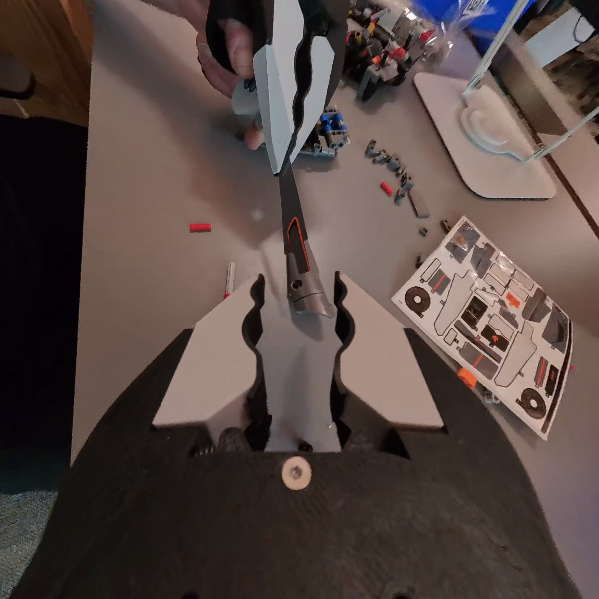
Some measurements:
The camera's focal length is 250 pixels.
distance camera to the spot at <487, 252>: 27 cm
camera proximity the spot at <421, 135> vs the spot at <188, 156>: The spot at <188, 156>
depth reading for the spot at <61, 244>: 27 cm
the spot at <189, 293> z distance from camera: 18 cm
3D dist the spot at <136, 206> to the spot at <189, 293>: 8 cm
range to the spot at <56, 577>: 4 cm
